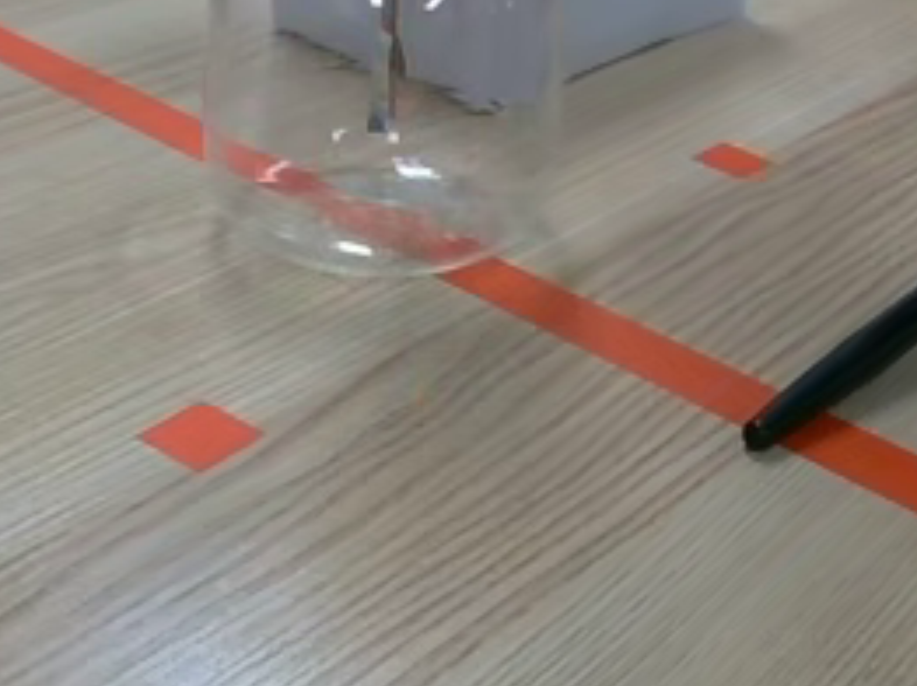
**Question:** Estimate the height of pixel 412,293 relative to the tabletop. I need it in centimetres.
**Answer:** Around 0cm.

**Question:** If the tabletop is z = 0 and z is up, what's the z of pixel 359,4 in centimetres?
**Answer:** Around 7cm.

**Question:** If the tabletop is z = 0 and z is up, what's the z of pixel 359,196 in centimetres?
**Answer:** Around 2cm.

